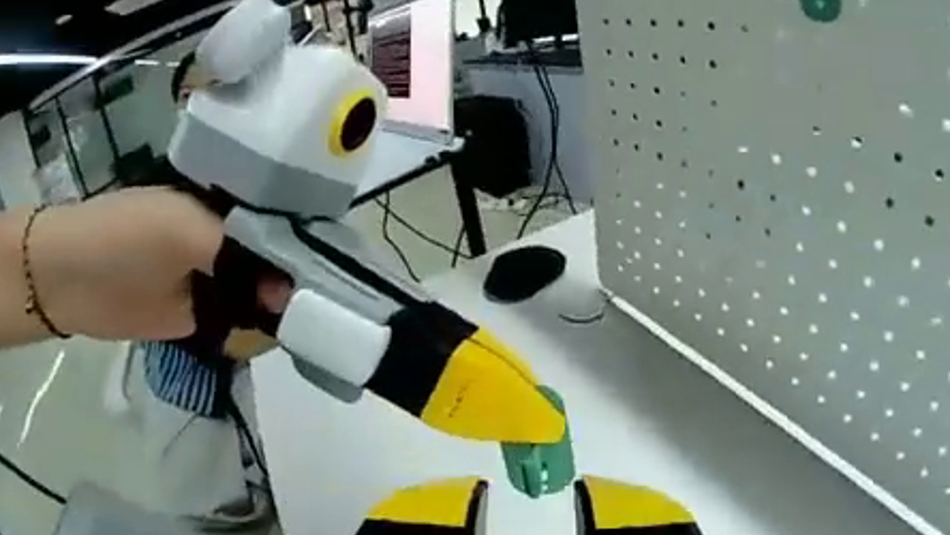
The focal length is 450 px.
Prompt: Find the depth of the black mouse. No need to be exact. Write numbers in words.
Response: Twenty-one inches.

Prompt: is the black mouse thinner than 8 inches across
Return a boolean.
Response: True

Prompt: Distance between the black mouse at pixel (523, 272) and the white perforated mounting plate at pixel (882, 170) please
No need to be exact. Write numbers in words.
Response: Sixteen inches.

